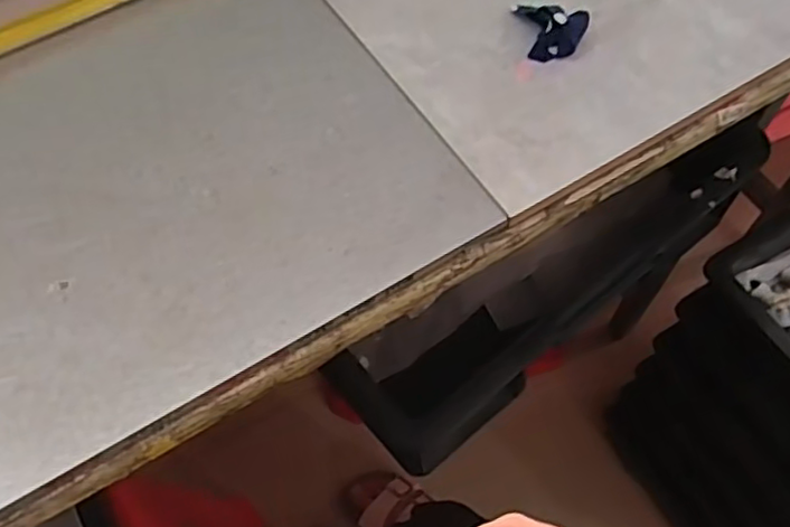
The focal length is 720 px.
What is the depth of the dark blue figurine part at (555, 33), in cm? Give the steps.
Endpoints: (512, 14), (589, 14)
True size ≈ 4.5 cm
Apparent size = 589 − 512 = 77 px
Depth = focal length × true size / apparent size = 720 × 4.5 / 77 = 42.1 cm
